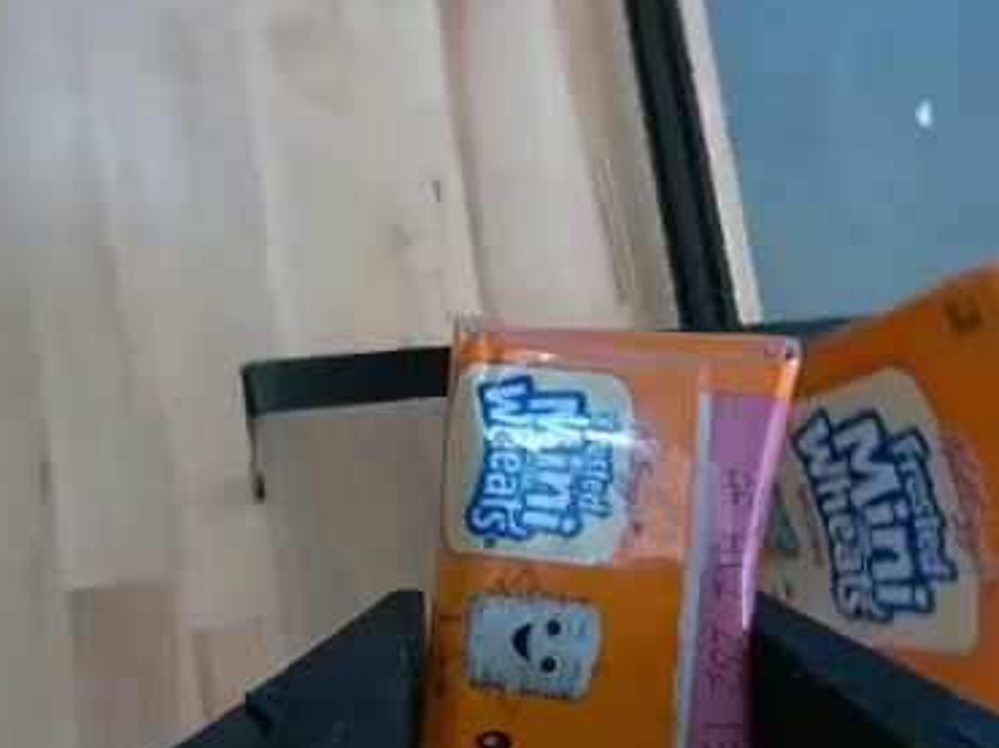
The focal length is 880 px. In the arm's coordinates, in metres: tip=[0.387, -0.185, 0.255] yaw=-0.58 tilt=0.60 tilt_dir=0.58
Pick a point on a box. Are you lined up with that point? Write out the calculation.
Box: pixel (581, 635)
Spot straight below the gripper: (585, 622)
Gap right in the picture ≈ -0.006 m
Gap up in the picture ≈ -0.002 m
Picture right, in the arm's axes = (cos(yaw), sin(yaw)) = (cos(-0.58), sin(-0.58)) = (0.836, -0.548)
Picture up, in the arm's axes = (-sin(yaw), cos(yaw)) = (0.548, 0.836)
Move = gap right · picture right + gap up · picture up = -0.006 · (0.836, -0.548) + (-0.002) · (0.548, 0.836) = (-0.006, 0.002) m
Goal = tip + move = (0.387, -0.185) + (-0.006, 0.002) = (0.381, -0.183) m
Length of the move = √((-0.006)² + 0.002²) = 0.006 m
Lined up (within 0.02 m)? 0.006 < 0.02, so yes
